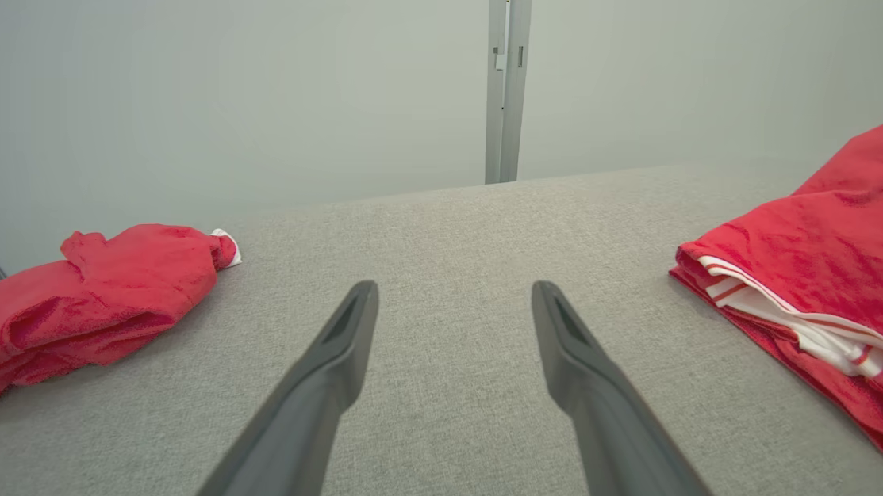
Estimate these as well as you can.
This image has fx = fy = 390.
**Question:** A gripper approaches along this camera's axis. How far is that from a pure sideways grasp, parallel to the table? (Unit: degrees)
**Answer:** 33°

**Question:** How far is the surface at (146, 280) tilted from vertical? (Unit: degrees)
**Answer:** 62°

